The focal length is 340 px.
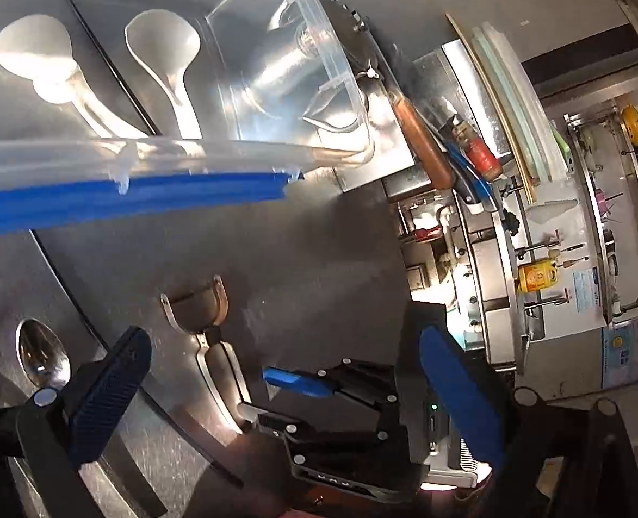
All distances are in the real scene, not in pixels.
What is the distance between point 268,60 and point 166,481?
0.429 m

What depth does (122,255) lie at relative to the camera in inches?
8.68

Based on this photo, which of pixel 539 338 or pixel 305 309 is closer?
pixel 305 309

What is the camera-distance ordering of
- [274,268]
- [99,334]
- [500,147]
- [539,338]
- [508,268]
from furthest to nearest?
[539,338] > [508,268] > [500,147] > [274,268] > [99,334]

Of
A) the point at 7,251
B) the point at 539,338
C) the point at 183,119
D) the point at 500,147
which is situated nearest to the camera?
the point at 7,251

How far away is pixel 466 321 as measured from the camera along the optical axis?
7.219 ft

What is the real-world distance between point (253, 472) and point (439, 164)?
40.8 centimetres

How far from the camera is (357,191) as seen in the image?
0.515 meters

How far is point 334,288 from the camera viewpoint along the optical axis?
1.377 ft

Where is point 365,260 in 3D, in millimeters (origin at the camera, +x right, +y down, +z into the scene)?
(69, 2, 491)

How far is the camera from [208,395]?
0.251 m

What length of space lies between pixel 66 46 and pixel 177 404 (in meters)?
0.318

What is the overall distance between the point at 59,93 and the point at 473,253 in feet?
7.303

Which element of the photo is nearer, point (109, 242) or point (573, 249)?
point (109, 242)

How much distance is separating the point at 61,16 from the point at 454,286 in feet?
7.912

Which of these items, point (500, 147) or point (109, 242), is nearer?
point (109, 242)

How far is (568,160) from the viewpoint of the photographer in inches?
17.99

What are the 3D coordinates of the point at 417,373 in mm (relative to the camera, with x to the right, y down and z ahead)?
(51, 59, 160)

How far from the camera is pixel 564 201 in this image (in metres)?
2.050

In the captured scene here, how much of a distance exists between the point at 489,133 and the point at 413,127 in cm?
21.8

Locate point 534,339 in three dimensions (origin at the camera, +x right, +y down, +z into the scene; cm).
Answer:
(180.1, 68.2, 230.3)

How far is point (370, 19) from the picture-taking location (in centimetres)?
45.7

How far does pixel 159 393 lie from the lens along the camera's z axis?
0.720ft
